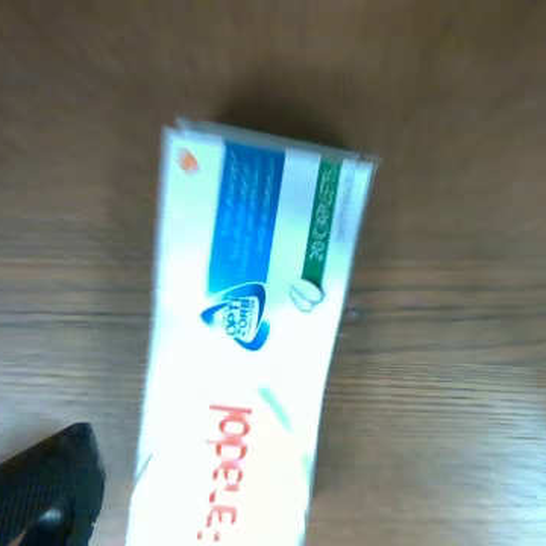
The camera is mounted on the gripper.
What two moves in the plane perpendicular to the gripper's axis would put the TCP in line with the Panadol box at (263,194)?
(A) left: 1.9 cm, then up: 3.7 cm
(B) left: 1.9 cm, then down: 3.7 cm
A
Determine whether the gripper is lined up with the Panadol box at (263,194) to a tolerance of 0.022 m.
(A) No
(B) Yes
A
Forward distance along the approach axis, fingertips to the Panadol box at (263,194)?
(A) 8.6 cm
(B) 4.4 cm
B
